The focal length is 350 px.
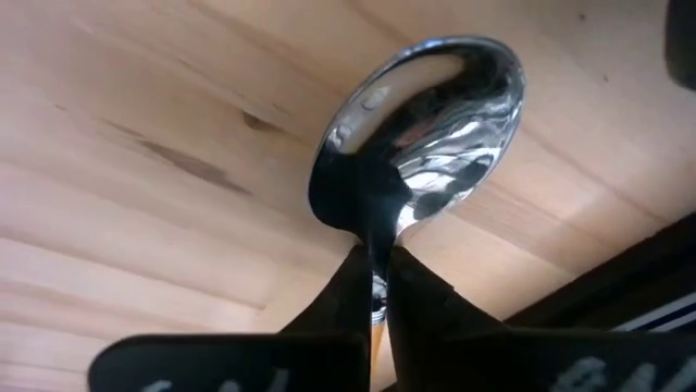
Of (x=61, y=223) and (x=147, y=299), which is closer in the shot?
(x=61, y=223)

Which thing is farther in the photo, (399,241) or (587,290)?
(587,290)

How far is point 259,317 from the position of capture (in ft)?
0.460

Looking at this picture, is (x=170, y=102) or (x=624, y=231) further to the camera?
(x=624, y=231)

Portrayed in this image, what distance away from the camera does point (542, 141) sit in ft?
0.310

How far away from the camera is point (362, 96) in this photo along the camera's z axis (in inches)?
3.14

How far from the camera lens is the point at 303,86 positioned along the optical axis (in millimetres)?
81

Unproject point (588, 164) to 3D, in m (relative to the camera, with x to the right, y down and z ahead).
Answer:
(0.071, -0.010, 0.101)

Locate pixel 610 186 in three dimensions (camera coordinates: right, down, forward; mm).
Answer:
(82, -4, 107)

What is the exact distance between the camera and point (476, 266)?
5.05 inches

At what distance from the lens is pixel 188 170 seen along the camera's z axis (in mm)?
93

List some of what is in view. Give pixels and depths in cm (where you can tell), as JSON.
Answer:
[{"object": "orange handle", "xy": [375, 331]}, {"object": "bowl", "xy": [424, 131], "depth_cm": 8.3}]

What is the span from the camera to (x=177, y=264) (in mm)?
116

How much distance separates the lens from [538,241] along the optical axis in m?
0.122

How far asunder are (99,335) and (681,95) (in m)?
0.206

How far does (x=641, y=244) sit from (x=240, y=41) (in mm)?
147

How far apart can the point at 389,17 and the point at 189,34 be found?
41 mm

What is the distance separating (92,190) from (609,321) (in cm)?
18.9
